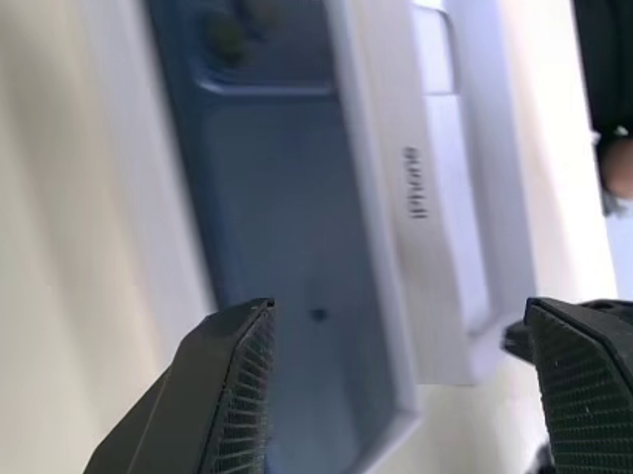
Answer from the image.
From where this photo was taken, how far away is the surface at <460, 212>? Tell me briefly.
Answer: That's 11.6 in.
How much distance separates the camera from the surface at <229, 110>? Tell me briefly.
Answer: Looks like 6.1 in.
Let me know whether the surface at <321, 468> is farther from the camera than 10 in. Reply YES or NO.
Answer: NO
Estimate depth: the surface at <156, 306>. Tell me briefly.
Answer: The surface at <156, 306> sits about 6.2 in away.
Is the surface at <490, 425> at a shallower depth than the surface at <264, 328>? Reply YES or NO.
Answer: NO
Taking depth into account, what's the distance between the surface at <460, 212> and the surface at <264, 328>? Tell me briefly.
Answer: 8.4 in
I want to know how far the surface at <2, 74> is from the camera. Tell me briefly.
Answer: Roughly 5.1 in from the viewpoint.
